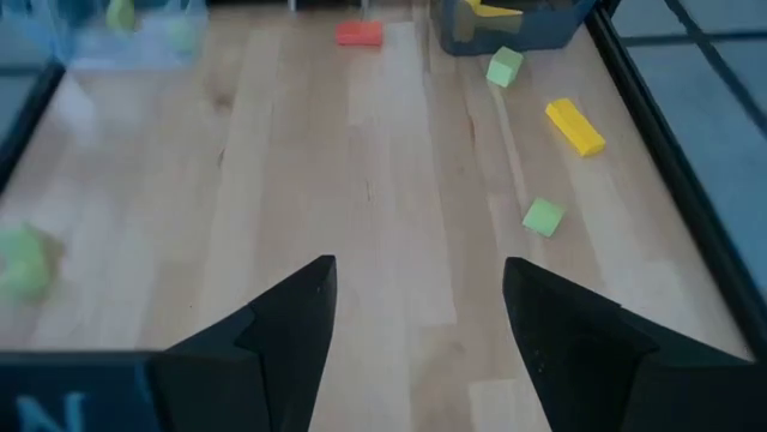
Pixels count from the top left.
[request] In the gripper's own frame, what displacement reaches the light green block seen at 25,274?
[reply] Left by 341 millimeters, then down by 121 millimeters, then forward by 218 millimeters.
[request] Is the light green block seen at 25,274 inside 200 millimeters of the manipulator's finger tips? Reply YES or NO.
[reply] NO.
